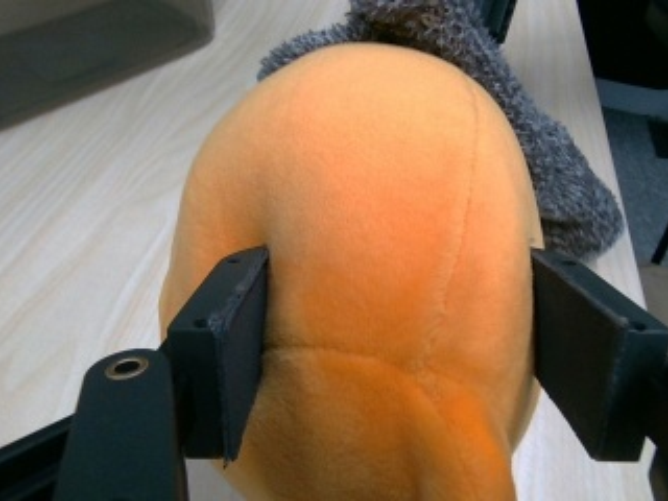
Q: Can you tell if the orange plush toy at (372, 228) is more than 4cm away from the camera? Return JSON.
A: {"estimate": true}
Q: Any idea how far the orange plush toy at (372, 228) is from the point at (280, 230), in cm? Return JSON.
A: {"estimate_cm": 1.9}
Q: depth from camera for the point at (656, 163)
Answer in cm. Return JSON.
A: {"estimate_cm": 120.4}
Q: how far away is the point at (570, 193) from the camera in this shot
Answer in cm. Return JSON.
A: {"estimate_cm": 18.0}
